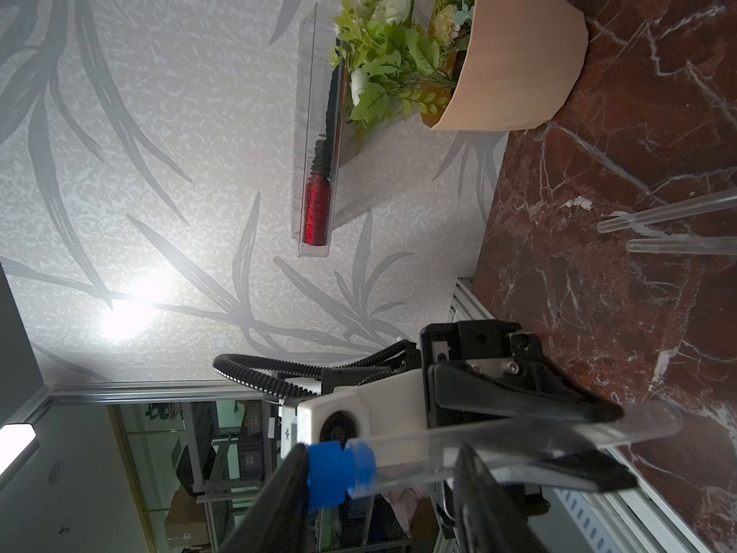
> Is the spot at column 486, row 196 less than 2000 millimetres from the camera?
Yes
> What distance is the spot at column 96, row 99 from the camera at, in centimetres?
Roughly 53.6 centimetres
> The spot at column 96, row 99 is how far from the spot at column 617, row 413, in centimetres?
Roughly 75.8 centimetres
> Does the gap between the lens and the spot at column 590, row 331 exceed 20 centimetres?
Yes
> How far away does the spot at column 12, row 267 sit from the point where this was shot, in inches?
Roughly 24.3 inches
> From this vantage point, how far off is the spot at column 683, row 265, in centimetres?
Roughly 29.6 centimetres
